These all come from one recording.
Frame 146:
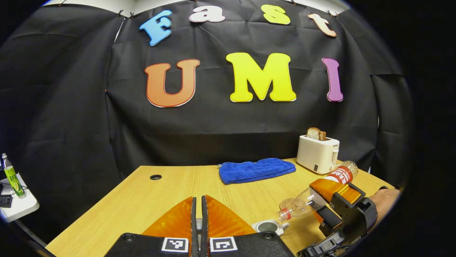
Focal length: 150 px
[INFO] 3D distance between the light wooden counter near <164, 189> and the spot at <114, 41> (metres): 1.108
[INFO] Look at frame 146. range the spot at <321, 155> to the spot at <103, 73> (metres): 1.234
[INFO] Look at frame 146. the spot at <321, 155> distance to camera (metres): 0.538
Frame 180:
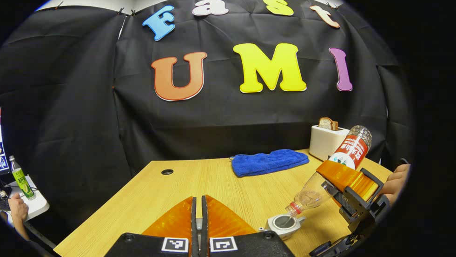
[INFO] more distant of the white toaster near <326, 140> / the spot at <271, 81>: spot at <271, 81>
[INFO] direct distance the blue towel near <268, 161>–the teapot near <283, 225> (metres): 0.404
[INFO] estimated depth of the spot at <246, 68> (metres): 0.677
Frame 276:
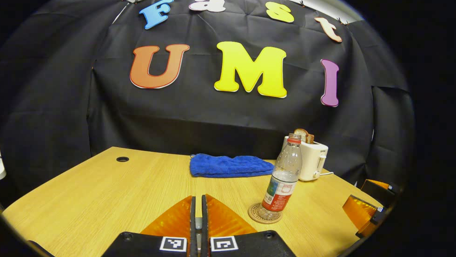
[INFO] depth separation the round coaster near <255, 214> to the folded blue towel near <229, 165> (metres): 0.258
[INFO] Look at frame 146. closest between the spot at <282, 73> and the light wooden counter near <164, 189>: light wooden counter near <164, 189>
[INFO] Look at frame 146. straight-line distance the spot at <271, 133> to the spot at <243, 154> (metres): 0.180
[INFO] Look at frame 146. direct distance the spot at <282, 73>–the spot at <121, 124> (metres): 0.940
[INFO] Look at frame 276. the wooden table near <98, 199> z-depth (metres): 0.213
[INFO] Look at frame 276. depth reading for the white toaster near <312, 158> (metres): 0.485
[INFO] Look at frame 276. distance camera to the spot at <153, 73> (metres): 0.623
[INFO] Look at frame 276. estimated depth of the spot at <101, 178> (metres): 0.303
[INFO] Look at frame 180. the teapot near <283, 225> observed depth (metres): 0.209
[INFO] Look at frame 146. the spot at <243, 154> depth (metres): 0.742
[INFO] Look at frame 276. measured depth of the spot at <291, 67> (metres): 0.652
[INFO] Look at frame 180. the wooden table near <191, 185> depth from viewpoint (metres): 0.474
